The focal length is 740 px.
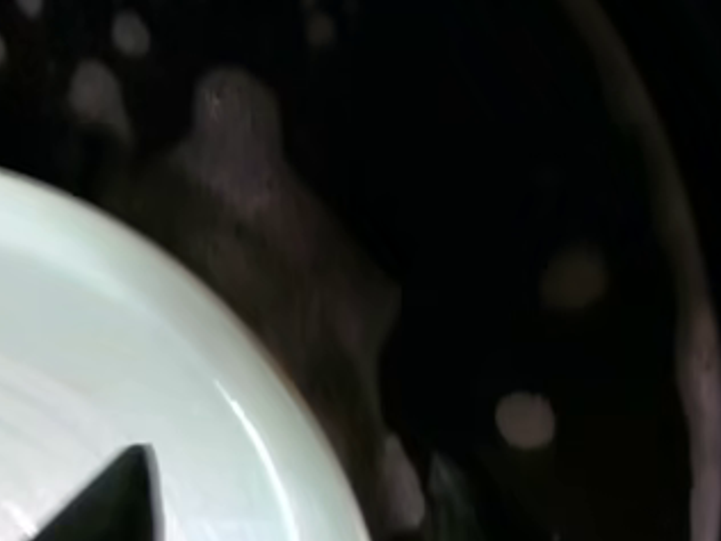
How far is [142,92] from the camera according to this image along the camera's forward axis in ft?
0.45

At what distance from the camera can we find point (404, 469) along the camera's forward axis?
14.2 centimetres

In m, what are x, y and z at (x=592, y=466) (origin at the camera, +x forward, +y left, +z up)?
(0.143, -0.042, -0.036)

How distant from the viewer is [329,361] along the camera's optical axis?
140 mm

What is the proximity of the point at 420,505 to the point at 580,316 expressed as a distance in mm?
46

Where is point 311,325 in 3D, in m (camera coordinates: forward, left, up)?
(0.140, 0.010, -0.010)

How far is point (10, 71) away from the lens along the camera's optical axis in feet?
0.45

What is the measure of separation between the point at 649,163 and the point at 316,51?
6.5 cm

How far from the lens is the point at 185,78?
0.14 m

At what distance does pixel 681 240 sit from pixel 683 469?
42 mm

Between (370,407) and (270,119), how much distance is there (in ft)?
0.19

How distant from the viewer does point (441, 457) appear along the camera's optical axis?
14.2cm

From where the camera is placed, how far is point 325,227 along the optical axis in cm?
13.9

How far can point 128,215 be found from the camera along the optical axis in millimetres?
138

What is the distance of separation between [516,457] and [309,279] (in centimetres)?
5.1

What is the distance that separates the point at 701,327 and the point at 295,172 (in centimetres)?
8.0

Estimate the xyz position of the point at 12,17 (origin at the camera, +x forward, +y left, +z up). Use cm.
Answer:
(13.5, 6.8, 4.9)

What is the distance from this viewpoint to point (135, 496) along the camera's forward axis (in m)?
0.08
